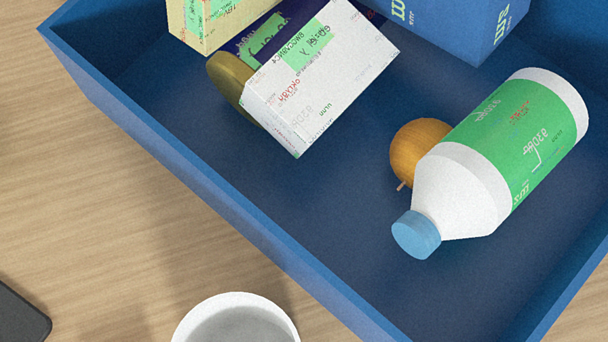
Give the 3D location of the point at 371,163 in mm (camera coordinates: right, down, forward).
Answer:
(57, -6, 595)

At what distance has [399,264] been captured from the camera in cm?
56.7

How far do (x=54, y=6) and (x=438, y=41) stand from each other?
0.364 m

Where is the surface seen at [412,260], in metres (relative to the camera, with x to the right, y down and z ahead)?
(0.087, 0.072, 0.568)

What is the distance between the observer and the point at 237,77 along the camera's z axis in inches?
21.06

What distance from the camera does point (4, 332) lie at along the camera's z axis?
1.809ft

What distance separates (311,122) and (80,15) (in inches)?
7.82

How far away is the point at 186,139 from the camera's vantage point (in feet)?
1.990

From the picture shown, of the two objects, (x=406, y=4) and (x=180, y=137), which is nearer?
(x=406, y=4)

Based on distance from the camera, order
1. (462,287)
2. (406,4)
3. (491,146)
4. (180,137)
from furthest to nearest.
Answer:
(180,137), (462,287), (406,4), (491,146)

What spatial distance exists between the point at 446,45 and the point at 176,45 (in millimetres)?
253

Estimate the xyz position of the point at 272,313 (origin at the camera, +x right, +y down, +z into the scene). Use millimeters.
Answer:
(-21, 97, 482)

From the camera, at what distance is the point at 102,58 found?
0.589m

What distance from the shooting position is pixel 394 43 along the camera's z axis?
2.074 feet

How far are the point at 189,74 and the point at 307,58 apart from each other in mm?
172

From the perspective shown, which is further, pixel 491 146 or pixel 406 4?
pixel 406 4

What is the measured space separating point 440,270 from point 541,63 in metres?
0.209

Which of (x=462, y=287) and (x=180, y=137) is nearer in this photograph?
(x=462, y=287)

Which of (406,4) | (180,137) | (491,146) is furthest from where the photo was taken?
(180,137)

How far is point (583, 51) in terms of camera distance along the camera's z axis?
22.88 inches

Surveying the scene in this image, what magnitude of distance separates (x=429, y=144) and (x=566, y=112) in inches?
4.03

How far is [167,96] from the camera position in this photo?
2.035 ft

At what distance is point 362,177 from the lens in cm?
59.2
